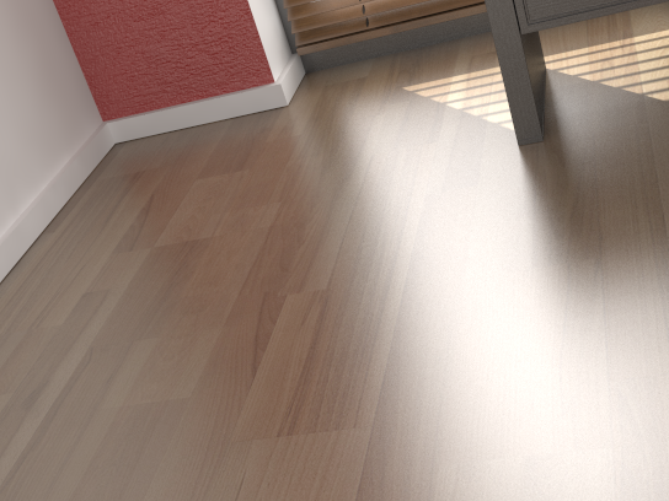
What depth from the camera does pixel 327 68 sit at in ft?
9.69

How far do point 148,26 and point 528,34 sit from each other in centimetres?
104

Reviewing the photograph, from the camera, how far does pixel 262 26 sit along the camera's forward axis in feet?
9.02

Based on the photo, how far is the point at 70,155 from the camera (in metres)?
2.72

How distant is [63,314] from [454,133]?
0.89 meters

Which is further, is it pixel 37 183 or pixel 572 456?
pixel 37 183

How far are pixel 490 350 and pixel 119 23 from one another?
1.59 m

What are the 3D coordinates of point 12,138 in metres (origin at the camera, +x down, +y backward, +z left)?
(-0.26, -2.48, 0.74)

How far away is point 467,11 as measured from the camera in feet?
9.06

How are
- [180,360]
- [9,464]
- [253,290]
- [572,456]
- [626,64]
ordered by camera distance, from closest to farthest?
[572,456]
[9,464]
[180,360]
[253,290]
[626,64]

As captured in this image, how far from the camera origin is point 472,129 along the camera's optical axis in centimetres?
230

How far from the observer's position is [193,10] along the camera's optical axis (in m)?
2.71

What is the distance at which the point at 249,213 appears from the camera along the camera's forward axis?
226 centimetres

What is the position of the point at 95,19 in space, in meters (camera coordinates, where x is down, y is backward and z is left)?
(-0.59, -2.77, 0.61)

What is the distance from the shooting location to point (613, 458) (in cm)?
131

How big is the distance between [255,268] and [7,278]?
25.0 inches

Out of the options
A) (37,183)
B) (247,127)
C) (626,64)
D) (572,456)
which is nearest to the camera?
(572,456)

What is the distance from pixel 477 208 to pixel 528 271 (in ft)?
0.89

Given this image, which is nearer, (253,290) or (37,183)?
(253,290)

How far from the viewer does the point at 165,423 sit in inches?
64.9

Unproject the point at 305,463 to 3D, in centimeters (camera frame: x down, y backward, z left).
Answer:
(29, -146, 4)

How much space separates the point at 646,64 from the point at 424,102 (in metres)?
0.49

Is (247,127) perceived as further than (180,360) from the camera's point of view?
Yes
